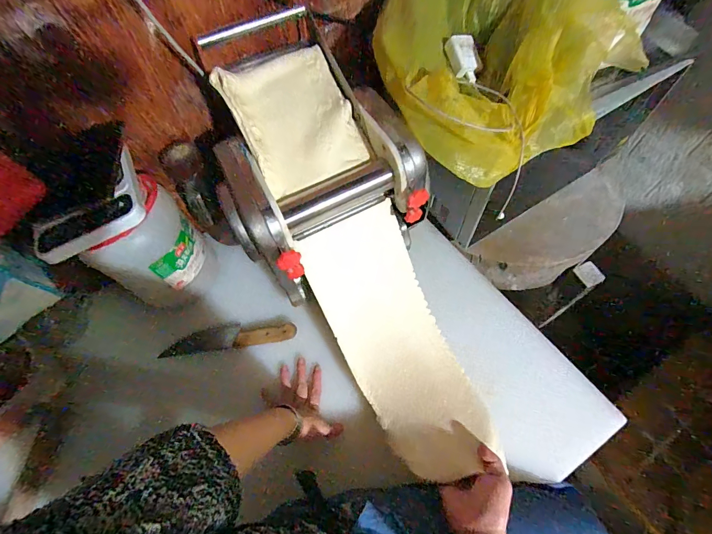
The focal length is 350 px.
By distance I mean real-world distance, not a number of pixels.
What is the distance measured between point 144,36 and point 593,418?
0.912m

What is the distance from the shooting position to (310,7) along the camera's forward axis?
598 mm

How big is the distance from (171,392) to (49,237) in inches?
15.09

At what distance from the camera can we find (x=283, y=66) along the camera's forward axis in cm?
54.4

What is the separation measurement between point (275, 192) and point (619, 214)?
788 mm

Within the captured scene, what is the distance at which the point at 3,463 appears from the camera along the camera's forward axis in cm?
63.0

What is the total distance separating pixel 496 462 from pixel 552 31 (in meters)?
0.578

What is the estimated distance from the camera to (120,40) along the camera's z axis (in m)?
0.502

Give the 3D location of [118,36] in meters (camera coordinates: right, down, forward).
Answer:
(-0.334, -0.325, 0.497)

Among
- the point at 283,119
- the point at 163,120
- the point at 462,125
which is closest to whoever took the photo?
the point at 462,125

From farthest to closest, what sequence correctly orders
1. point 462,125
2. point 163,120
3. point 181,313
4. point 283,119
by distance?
1. point 181,313
2. point 163,120
3. point 283,119
4. point 462,125

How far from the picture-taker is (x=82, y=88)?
0.516 meters

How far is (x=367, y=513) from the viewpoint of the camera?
1.391 feet

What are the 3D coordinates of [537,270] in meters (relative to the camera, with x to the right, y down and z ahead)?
(0.407, 0.008, 0.792)

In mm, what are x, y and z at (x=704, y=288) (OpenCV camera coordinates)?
(906, 55, 918)

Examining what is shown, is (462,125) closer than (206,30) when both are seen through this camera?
Yes

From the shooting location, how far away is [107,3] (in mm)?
468

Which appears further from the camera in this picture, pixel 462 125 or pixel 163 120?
pixel 163 120

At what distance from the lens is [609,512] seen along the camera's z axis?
118.6 cm

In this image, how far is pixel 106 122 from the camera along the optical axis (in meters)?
0.555

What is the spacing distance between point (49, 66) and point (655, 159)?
1280 millimetres
